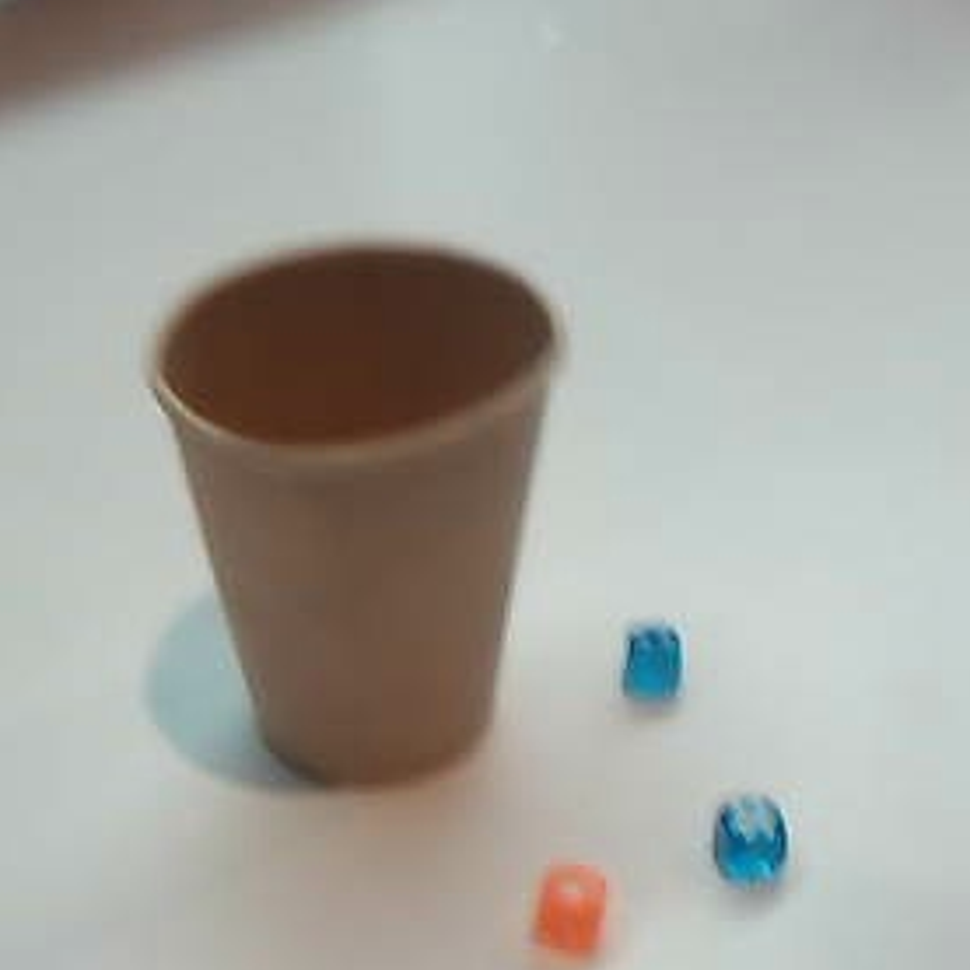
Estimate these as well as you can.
Query: In a mirrored, selfie-style preview of this shot, which way from the orange die at pixel (572, 894) is the cup: left or right?
Result: Right
Query: If you cropped rows off the top of the photo one at a time, which of the cup or the orange die at pixel (572, 894) would disappear first?
Result: The cup
Query: Split the photo with one vertical cut so the orange die at pixel (572, 894) and the cup land in different parts: is the cup in the left or right part?
Result: Left
Query: If y increases upward from the bottom of the image, is the y of the cup minus the y of the orange die at pixel (572, 894) positive or negative?
Result: Positive
